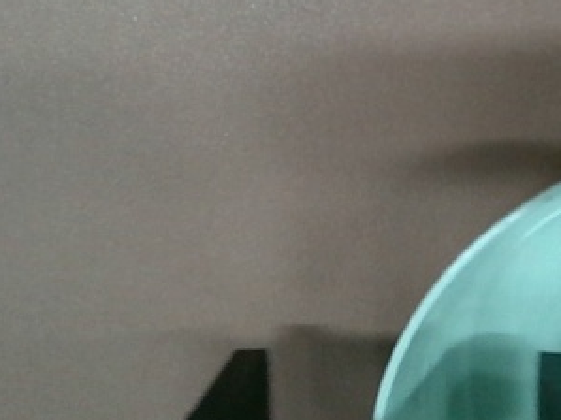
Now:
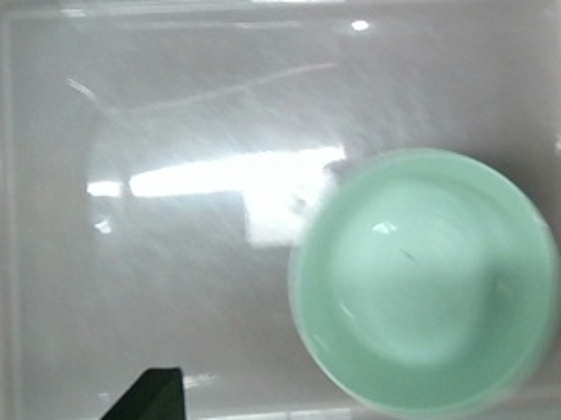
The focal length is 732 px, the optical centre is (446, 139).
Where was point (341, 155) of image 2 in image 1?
out of view
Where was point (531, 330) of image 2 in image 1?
out of view
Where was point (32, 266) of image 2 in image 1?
out of view
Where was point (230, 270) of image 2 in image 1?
out of view
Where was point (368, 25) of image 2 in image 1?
out of view
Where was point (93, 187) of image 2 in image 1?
out of view
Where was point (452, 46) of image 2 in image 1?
out of view
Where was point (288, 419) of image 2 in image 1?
out of view
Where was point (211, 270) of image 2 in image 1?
out of view
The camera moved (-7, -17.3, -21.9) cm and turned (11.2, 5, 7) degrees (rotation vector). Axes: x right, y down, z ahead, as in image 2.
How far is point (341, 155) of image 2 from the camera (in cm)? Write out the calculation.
Same point in image 1: out of view, so can't triangulate
Estimated depth ≈ 37.7 cm
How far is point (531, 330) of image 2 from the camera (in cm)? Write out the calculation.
Same point in image 1: out of view, so can't triangulate
Estimated depth ≈ 34.4 cm
